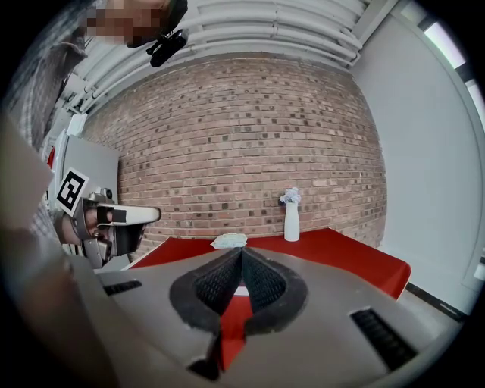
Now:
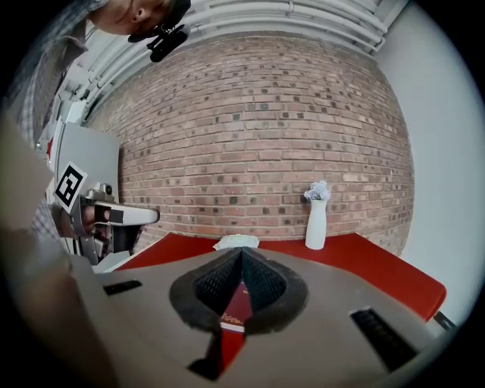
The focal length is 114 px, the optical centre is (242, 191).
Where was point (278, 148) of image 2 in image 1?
[259, 163]
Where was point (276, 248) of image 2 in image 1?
[262, 244]
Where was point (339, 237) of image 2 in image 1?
[314, 232]
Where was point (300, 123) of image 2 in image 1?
[276, 141]
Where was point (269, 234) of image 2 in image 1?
[255, 232]
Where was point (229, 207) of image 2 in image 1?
[221, 211]
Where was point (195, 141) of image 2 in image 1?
[191, 158]
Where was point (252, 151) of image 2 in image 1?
[239, 166]
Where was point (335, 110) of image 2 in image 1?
[307, 127]
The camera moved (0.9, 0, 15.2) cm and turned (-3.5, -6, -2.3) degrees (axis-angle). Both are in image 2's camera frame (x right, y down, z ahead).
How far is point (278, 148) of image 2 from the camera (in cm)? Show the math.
Same point in image 1: (259, 163)
Lens distortion: small
With the camera's turn undone = (259, 163) rotated by (3.5, 6, 2.3) degrees = (273, 156)
Parallax in y = 156 - 148 = 8 px, too small to triangulate
Estimated depth: about 56.8 cm
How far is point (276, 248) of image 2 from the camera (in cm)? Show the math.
Same point in image 1: (262, 244)
Lens distortion: too large to triangulate
Estimated depth: about 51.0 cm
